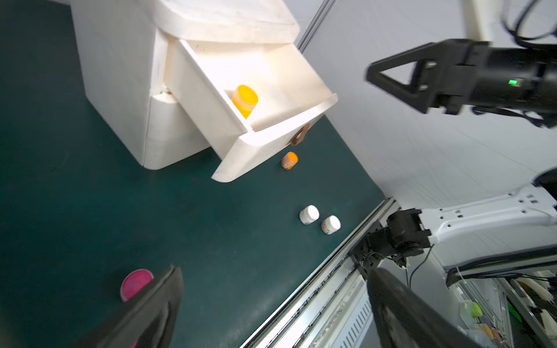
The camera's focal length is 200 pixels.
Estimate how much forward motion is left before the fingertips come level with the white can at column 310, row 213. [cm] 28.7 cm
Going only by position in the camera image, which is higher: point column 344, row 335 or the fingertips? the fingertips
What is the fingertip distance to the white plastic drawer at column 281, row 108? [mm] 307 mm
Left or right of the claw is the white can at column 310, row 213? right
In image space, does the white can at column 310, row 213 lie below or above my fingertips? above
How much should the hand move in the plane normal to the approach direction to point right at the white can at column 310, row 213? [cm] 7.8 cm to the right, 19.3 cm down
